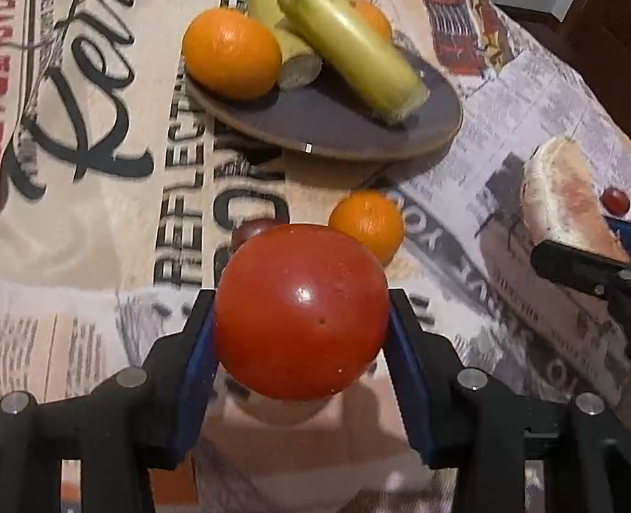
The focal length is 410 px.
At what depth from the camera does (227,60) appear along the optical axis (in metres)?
0.20

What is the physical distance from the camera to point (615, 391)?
191 millimetres

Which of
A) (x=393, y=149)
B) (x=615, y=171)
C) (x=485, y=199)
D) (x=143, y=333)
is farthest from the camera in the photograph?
(x=615, y=171)

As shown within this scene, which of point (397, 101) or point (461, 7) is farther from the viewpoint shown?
point (461, 7)

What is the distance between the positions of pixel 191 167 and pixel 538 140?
0.26 m

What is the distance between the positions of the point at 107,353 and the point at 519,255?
22.9 cm

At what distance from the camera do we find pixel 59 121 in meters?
0.21

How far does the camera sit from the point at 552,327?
20.9 cm

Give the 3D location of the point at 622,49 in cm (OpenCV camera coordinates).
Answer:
(149.5, -91.3, 135.9)

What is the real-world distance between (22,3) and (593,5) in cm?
226.6

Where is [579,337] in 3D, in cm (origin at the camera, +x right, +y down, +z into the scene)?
(15.9, 5.5, 20.8)

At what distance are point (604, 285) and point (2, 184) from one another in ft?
0.96

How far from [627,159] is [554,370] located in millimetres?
262

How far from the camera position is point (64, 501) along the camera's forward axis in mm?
113

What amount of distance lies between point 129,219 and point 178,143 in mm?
58

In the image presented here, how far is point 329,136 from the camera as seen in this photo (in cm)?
23.6

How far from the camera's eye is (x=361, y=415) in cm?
16.6

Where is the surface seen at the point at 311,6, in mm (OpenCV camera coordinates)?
(-2, -154, 220)

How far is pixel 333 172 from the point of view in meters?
0.23

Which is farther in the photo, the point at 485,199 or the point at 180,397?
the point at 485,199

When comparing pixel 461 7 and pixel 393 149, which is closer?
pixel 393 149

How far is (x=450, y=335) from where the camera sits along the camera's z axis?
191 millimetres

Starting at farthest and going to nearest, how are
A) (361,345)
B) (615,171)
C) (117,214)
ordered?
1. (615,171)
2. (117,214)
3. (361,345)
